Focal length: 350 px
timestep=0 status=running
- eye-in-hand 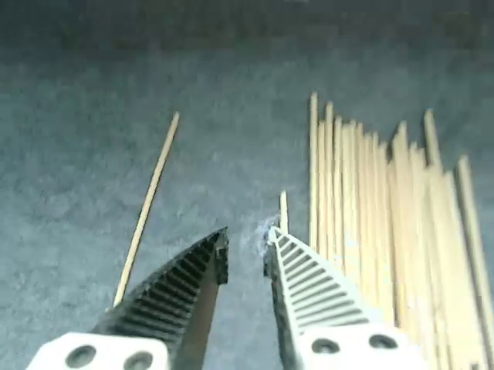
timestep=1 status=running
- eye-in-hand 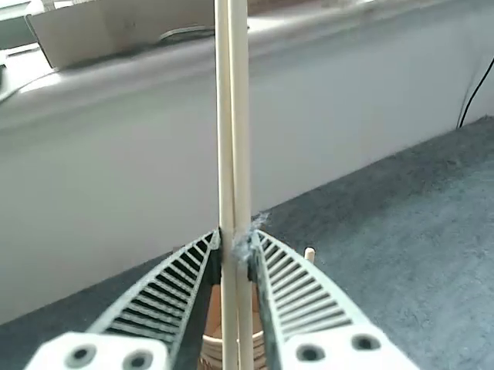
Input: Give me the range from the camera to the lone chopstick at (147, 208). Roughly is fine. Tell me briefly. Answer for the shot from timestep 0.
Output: Looking through the camera, the lone chopstick at (147, 208) is about 30 centimeters away.
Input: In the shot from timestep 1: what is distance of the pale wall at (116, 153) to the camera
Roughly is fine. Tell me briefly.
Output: From the lens, the pale wall at (116, 153) is about 38 centimeters away.
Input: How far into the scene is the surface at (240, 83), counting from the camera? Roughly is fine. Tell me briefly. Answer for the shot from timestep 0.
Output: The range from the camera to the surface at (240, 83) is 31 centimeters.
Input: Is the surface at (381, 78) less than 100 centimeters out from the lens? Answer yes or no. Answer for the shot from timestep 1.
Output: Yes.
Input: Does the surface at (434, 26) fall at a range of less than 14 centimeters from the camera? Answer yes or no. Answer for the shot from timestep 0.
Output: No.
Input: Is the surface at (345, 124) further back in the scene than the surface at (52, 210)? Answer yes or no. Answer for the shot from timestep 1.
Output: Yes.
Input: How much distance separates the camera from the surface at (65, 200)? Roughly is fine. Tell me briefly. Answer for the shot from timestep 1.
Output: The distance from the camera to the surface at (65, 200) is 38 centimeters.
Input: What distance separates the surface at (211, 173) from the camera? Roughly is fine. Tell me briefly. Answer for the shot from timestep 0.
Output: The z-distance from the camera to the surface at (211, 173) is 30 centimeters.
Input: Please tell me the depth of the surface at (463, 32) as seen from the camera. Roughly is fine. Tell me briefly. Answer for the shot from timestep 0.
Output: The distance from the camera to the surface at (463, 32) is 29 centimeters.
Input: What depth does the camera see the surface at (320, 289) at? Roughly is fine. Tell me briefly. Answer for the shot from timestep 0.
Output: Along the camera's viewing axis, the surface at (320, 289) is 9 centimeters out.
